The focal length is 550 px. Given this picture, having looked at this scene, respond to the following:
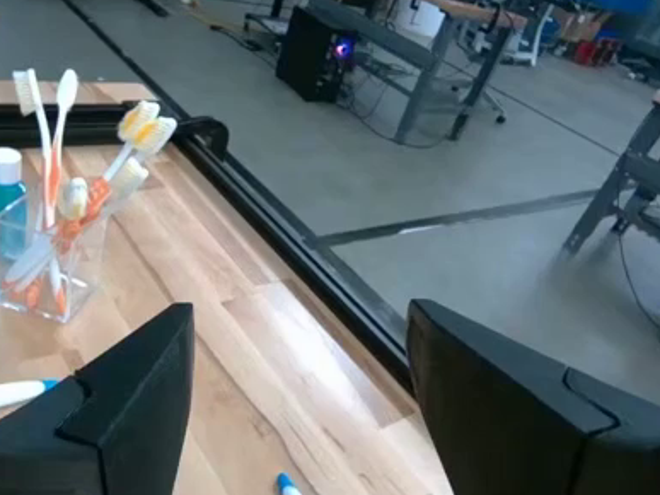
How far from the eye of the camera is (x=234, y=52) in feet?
13.170

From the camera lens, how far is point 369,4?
11.926ft

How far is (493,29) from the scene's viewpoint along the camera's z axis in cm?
357.7

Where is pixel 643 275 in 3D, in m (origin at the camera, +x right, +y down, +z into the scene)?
(1.538, 0.137, 2.964)

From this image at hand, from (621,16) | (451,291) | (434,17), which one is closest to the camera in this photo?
(451,291)

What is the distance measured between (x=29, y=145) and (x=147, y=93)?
0.243 meters

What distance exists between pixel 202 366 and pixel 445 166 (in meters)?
3.116

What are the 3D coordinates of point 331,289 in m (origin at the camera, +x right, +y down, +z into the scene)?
(0.000, 0.039, 0.528)

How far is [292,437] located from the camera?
1.288 feet

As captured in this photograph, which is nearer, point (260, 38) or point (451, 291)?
point (451, 291)

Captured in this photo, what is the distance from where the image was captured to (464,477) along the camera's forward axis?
97 mm

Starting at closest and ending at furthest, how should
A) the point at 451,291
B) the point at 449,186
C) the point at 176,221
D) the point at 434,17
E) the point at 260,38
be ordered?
the point at 176,221
the point at 451,291
the point at 449,186
the point at 434,17
the point at 260,38

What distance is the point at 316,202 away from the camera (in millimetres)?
2521

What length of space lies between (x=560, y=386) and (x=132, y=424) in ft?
0.181

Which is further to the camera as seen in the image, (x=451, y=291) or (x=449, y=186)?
(x=449, y=186)

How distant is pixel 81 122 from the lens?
0.636m

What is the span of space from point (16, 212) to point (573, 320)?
2398 mm

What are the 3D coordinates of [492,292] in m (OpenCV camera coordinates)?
(0.653, 0.183, 2.388)

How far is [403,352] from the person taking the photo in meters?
0.482

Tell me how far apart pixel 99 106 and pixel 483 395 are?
27.15 inches

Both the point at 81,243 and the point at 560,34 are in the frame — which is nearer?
the point at 81,243

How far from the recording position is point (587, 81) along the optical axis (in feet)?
19.653

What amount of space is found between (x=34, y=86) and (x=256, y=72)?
11.779ft
